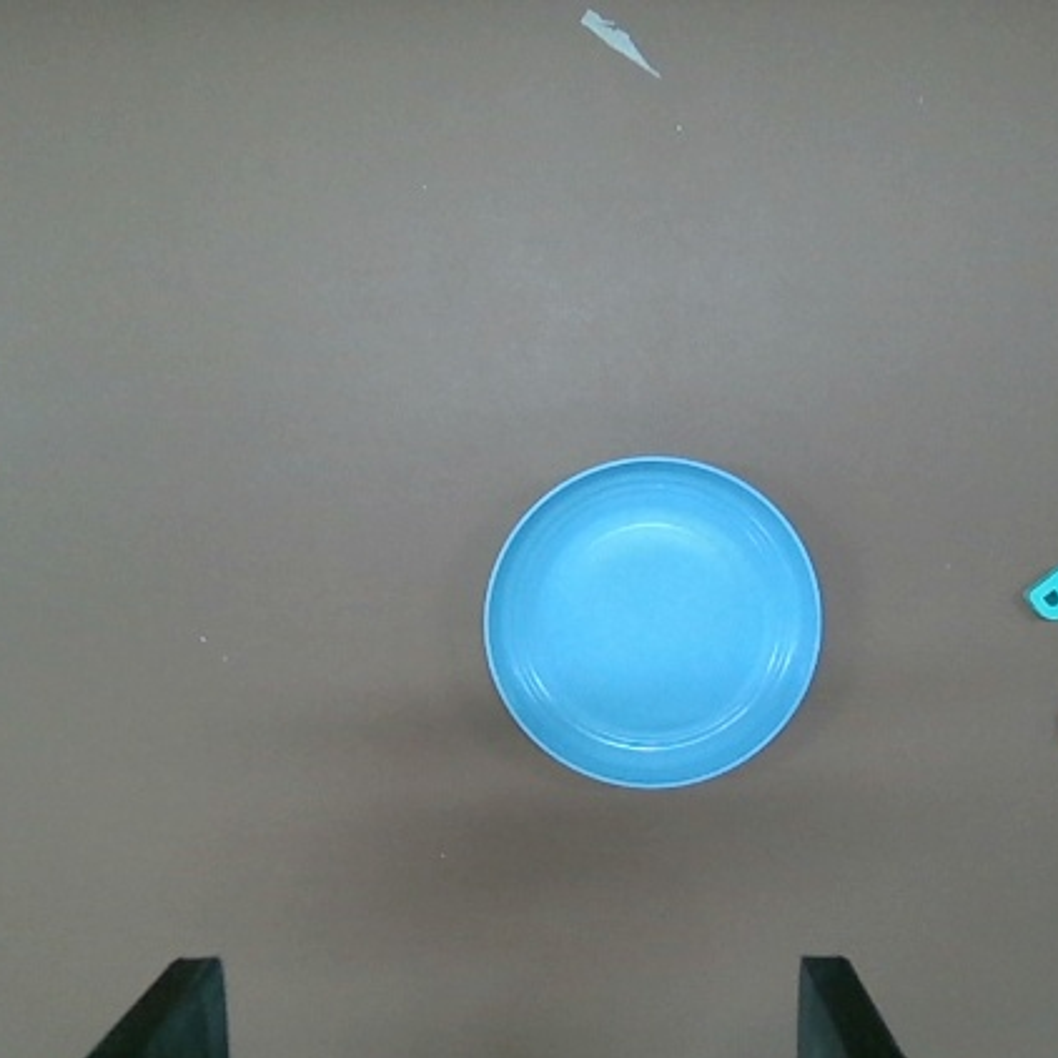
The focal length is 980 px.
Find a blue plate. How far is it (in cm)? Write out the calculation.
Position in the image: (655, 590)
Endpoints: (485, 621), (821, 621)
Size in pixels = 821 - 485 = 336 px
Actual size ≈ 19.7 cm
Depth = focal length × actual size / size in pixels = 980 × 19.7 / 336 = 57.5 cm
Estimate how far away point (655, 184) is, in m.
0.559
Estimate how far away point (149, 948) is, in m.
0.636
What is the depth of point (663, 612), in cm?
58.9
